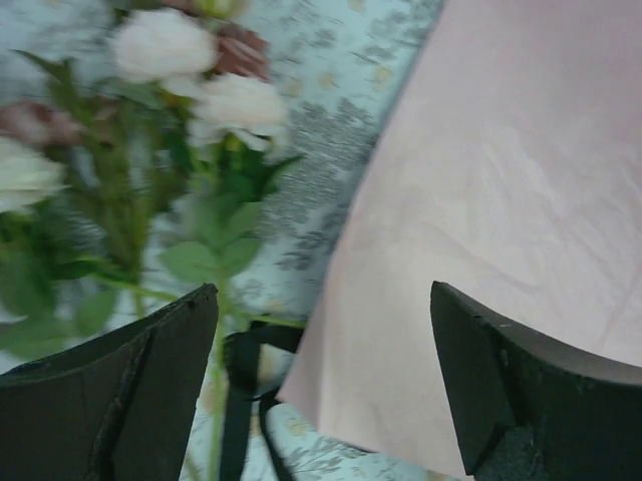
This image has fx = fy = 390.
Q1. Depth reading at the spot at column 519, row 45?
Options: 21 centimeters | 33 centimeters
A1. 33 centimeters

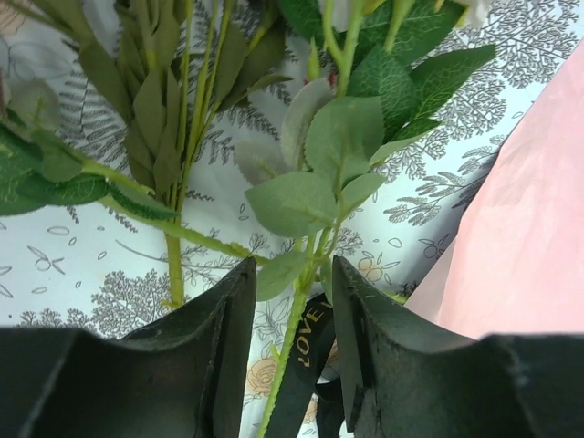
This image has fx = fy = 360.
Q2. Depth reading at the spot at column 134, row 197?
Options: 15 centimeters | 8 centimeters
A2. 15 centimeters

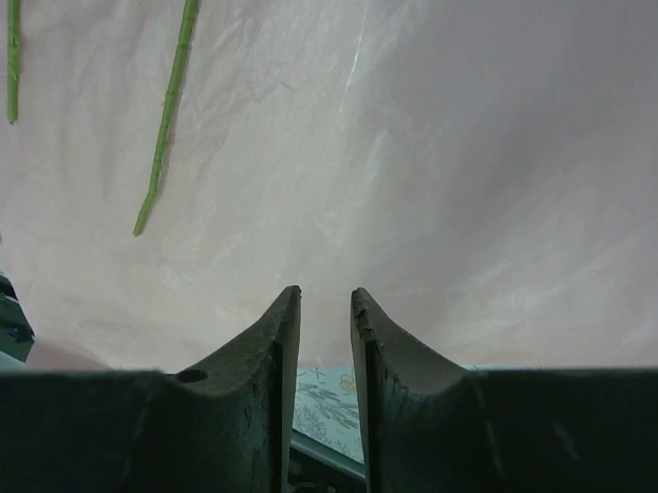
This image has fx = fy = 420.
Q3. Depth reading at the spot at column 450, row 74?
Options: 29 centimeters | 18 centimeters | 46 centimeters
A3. 18 centimeters

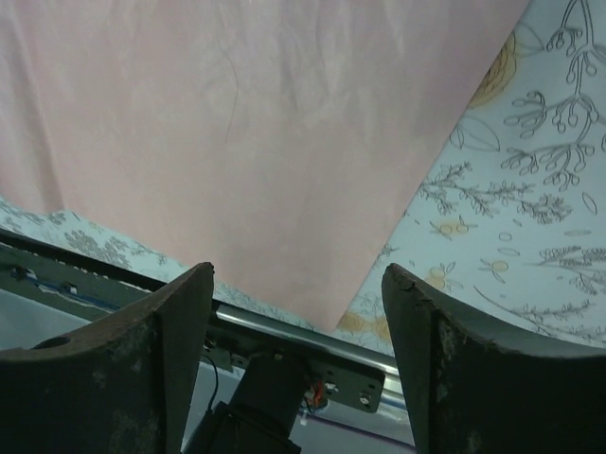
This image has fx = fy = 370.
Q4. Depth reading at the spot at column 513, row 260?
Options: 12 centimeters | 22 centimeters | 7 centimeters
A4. 22 centimeters

